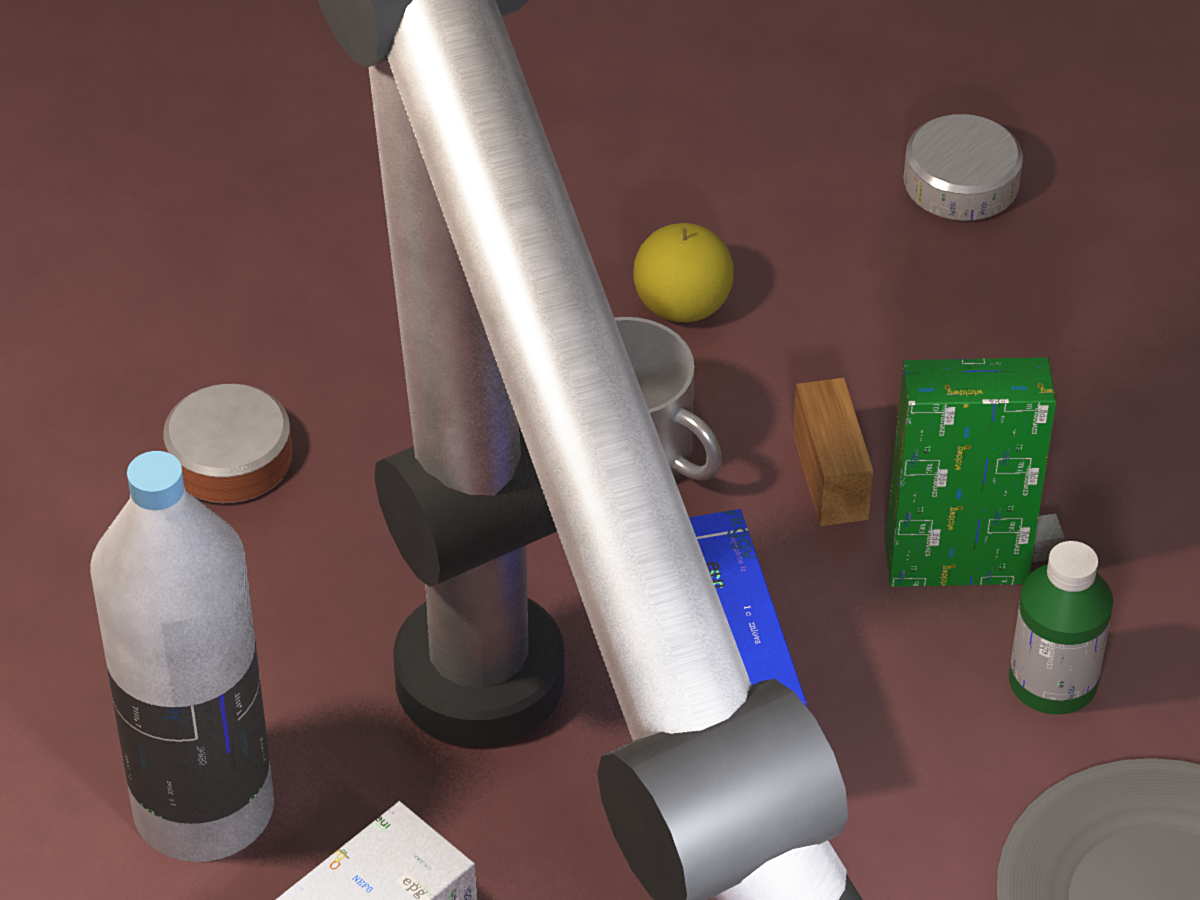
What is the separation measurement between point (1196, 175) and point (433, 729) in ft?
2.480

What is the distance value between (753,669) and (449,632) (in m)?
0.190

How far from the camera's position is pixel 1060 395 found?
228.9cm

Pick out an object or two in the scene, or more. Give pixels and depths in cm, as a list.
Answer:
- block [832,452]: 218.6 cm

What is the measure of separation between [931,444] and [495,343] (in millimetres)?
501

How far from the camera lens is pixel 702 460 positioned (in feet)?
7.374

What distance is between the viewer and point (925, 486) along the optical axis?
2099 millimetres

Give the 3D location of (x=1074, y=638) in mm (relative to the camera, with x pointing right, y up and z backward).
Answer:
(294, -117, -2045)

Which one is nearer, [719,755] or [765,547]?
[719,755]

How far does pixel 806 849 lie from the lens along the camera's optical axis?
1572mm

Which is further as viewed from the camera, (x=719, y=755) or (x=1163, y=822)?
(x=1163, y=822)

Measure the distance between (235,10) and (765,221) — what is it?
0.467 meters

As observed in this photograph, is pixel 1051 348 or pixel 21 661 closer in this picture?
pixel 21 661

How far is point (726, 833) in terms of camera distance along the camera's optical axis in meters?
1.535

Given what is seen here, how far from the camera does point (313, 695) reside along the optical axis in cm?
211.1

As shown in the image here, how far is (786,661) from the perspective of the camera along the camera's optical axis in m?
2.012

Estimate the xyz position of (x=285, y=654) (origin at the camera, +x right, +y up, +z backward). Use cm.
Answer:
(-20.3, -13.2, -213.4)

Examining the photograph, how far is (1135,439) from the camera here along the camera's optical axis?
2.261m
